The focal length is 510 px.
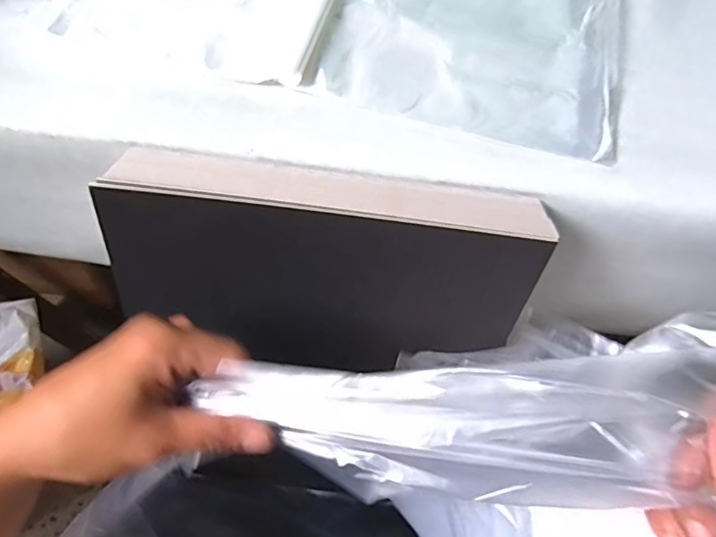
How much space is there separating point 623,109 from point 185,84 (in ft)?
0.962

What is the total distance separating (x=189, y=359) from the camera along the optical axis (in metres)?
0.244

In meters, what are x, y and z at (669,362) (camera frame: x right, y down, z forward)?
(0.124, 0.037, 0.223)

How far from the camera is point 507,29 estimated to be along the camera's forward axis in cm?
37.8

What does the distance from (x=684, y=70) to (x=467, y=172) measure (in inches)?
8.00

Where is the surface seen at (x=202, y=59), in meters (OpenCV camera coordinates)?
(-0.109, -0.146, 0.337)

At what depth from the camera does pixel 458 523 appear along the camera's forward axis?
343 millimetres

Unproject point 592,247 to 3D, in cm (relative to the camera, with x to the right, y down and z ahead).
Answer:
(15.2, -1.6, 35.2)

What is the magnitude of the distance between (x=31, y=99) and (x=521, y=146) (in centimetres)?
31.7

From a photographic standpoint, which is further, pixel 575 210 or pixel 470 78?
pixel 470 78

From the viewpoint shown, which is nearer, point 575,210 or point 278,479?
point 575,210

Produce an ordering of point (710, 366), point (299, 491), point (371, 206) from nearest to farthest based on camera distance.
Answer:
point (710, 366), point (371, 206), point (299, 491)

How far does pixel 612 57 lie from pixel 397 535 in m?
0.411

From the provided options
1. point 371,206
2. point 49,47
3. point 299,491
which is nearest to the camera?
point 371,206

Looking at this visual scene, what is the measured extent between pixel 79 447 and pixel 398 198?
8.02 inches

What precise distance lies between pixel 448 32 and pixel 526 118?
0.317 feet

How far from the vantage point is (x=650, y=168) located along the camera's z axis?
0.325 m

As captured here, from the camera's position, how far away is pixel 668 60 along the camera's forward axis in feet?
1.274

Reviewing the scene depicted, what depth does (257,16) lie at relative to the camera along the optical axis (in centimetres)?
37.0

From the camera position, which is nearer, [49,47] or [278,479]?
[49,47]

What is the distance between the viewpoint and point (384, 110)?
1.080 feet

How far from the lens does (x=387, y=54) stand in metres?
0.354

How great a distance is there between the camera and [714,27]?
0.424m
